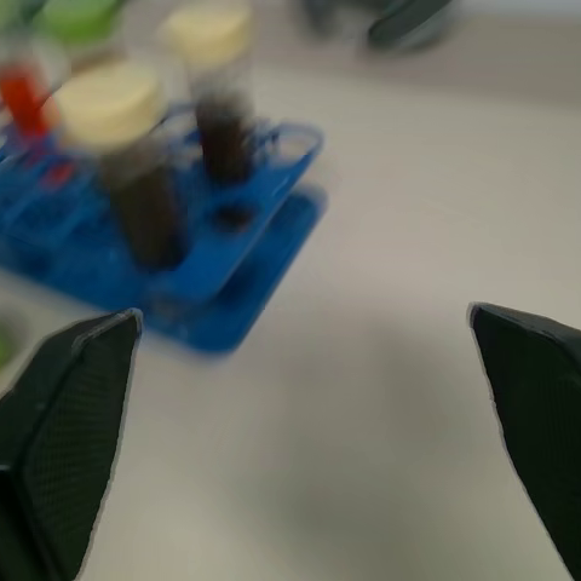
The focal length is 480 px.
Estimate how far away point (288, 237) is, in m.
0.268
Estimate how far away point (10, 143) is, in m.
0.291
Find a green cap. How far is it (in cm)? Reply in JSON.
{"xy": [69, 21], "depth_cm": 21.1}
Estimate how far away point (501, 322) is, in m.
0.088
